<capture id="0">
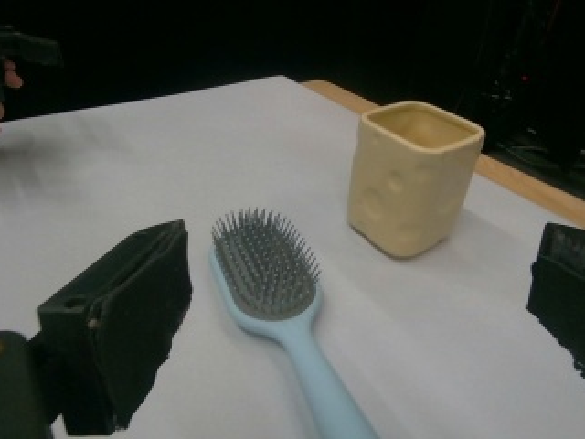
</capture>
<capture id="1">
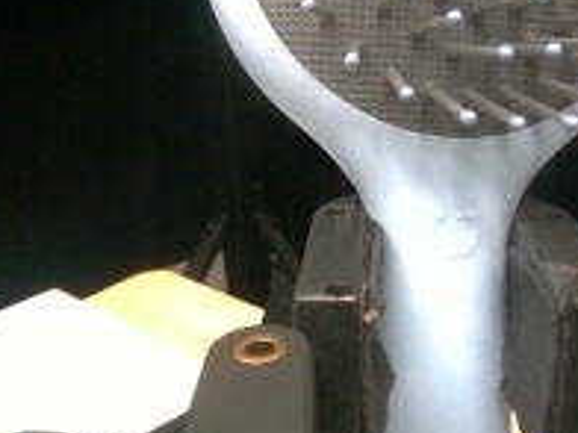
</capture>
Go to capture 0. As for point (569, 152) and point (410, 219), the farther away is point (569, 152).
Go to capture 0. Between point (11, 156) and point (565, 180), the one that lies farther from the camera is point (565, 180).
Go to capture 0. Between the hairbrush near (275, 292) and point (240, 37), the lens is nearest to the hairbrush near (275, 292).
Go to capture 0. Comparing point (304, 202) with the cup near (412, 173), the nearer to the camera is the cup near (412, 173).
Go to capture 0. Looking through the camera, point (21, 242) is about 14 in away.
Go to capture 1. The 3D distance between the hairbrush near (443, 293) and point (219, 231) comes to 57 in.
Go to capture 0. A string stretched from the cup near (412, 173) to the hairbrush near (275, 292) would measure 5 in.
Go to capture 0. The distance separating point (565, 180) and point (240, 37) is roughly 61 in.
